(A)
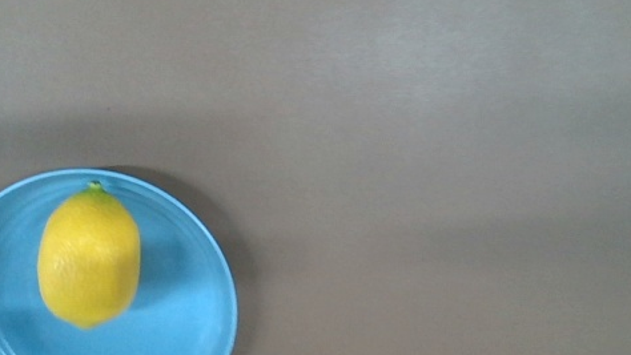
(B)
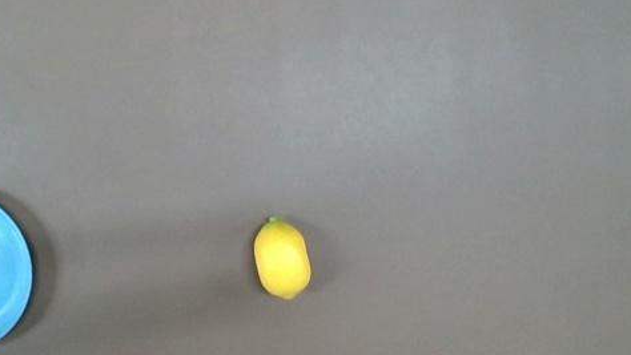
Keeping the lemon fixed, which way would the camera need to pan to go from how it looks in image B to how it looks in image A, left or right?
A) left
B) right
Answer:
B
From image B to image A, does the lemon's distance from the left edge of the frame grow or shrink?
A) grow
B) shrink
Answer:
B
